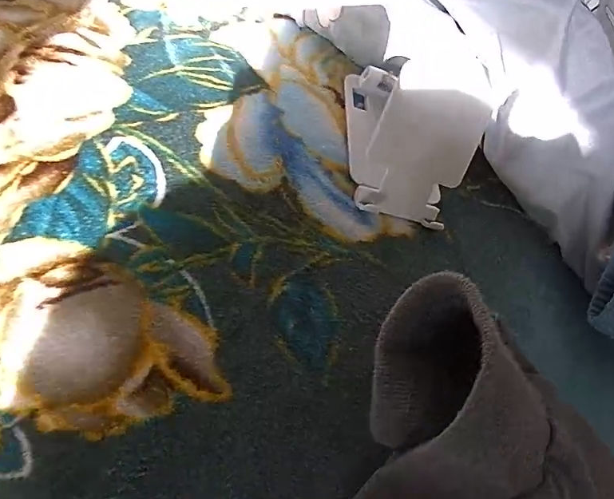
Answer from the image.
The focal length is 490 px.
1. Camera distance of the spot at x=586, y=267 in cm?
32.1 cm.
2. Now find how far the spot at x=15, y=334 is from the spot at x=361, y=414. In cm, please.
Roughly 16.6 cm.
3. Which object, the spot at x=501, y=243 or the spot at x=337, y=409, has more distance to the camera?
The spot at x=501, y=243.
